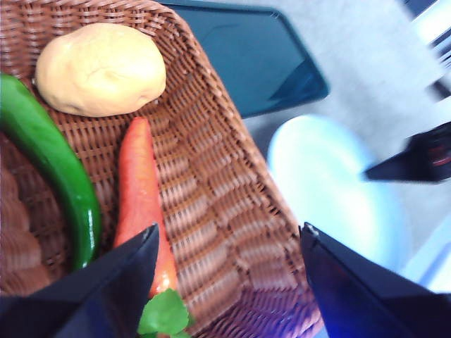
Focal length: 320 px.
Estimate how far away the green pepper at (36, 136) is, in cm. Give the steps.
True size ≈ 13.0 cm
Edge pixels: (3, 73), (96, 253)
Size in pixels = sqrt((96 - 3)^2 + (253 - 73)^2) = 203 px
Depth = focal length * true size / size in pixels = 320 * 13.0 / 203 = 20.5 cm
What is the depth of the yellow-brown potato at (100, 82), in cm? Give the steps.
True size ≈ 6.7 cm
Edge pixels: (100, 22), (100, 117)
Size in pixels = 117 - 22 = 95 px
Depth = focal length * true size / size in pixels = 320 * 6.7 / 95 = 22.6 cm
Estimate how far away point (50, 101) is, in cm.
22.6
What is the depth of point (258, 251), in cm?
26.8
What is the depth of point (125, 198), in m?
0.23
